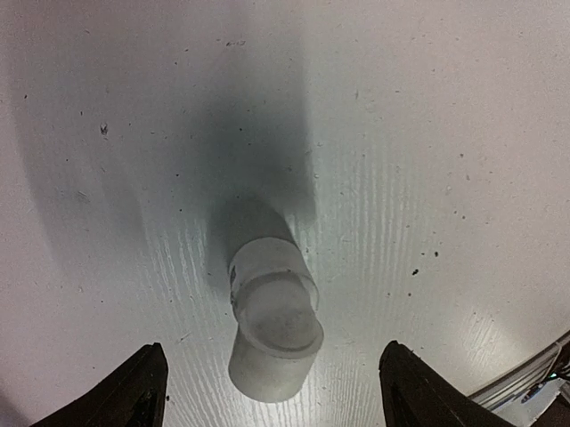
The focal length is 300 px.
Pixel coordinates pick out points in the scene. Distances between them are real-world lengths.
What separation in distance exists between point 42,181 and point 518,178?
27.7 cm

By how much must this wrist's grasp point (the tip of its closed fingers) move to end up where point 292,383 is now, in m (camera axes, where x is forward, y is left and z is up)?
(0.010, -0.005, -0.016)

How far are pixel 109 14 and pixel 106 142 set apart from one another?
0.055 m

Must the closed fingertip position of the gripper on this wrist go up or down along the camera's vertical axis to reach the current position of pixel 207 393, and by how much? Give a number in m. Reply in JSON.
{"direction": "down", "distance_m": 0.075}

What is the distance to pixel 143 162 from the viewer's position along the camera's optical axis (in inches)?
4.66

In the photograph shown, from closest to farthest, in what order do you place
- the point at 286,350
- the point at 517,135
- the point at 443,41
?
the point at 286,350 → the point at 443,41 → the point at 517,135

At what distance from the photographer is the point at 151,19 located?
9.7 cm

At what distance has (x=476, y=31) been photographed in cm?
11.9

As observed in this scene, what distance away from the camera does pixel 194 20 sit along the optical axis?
10.1cm

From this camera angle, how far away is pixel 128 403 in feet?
0.219

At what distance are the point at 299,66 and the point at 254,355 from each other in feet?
0.373

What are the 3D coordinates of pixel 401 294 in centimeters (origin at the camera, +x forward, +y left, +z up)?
(17.3, -7.7, -5.4)

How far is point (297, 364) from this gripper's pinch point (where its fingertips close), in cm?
0.9

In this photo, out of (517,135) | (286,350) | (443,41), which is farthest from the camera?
(517,135)

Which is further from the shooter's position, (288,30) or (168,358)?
(168,358)

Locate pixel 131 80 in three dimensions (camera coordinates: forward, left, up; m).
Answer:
(0.105, 0.059, 0.052)

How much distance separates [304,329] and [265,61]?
0.104 metres

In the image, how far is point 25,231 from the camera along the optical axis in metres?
0.117

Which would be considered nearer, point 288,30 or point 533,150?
point 288,30

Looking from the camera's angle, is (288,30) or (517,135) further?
(517,135)

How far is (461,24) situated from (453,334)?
223mm

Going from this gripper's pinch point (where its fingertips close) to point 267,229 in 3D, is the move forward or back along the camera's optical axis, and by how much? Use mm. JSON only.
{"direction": "forward", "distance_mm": 46}

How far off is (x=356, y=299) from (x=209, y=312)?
3.27 inches

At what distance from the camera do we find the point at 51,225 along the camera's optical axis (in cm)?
11.9

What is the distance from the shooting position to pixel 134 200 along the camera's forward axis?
0.123 metres

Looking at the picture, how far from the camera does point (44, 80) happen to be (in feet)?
0.315

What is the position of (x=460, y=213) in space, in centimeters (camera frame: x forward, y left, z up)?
(15.9, -10.9, -0.3)
